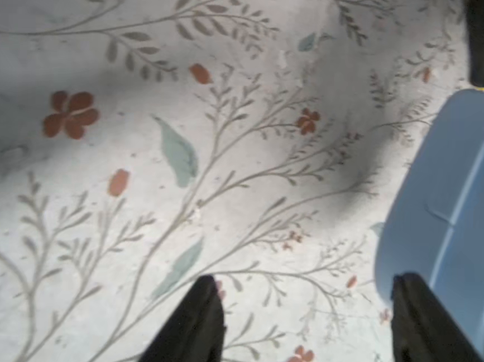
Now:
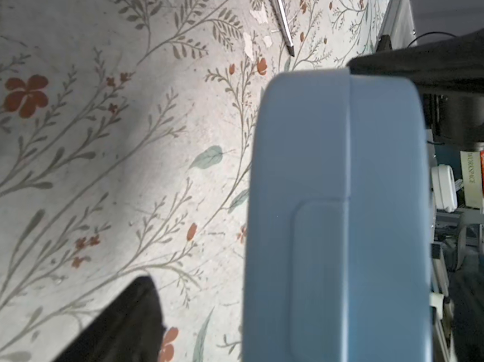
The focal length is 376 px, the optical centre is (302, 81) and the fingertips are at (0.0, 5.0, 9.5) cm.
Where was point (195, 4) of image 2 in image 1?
[416, 106]
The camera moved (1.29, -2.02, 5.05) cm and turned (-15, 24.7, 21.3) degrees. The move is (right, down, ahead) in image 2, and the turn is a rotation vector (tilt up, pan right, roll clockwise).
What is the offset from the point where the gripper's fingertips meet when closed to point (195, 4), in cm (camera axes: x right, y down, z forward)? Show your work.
Match in image 1: (416, 106)
Lens distortion: small
With the camera's turn undone = (416, 106) rotated by (15, -24.7, -21.3) degrees = (236, -5)
Parallax in x = 236 - 195 = 41 px
Pixels from centre = 236 - 302 = -66 px
Depth = (focal length × move right - pixels from centre × move ahead) / parallax = (376 × 1.29 - (-66) × 5.05) / 41 = (485.04 - (-333.3)) / 41 = 818.34 / 41 = 20.0 cm
Right of the camera ≈ -5.7 cm
Down from the camera ≈ -3.8 cm
From the fingertips = (right, down, depth) - fingertips = (-5.7, -3.8, 20.0) - (0.0, 5.0, 9.5) = (-5.7, -8.8, 10.5) cm
Would the fingertips close on that exact spot? no
